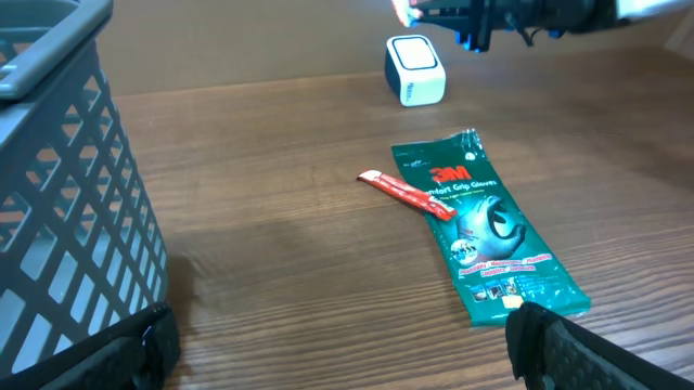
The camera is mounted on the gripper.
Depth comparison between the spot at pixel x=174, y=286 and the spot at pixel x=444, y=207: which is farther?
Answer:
the spot at pixel x=444, y=207
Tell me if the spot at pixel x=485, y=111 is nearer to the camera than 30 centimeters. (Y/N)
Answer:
N
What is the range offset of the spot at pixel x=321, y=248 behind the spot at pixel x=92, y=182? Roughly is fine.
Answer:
21 centimeters
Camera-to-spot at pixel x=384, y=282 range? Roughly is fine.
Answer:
40 centimeters
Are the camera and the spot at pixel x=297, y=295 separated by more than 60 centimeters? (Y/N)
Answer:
N
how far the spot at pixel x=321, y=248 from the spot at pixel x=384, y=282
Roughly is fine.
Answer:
9 centimeters
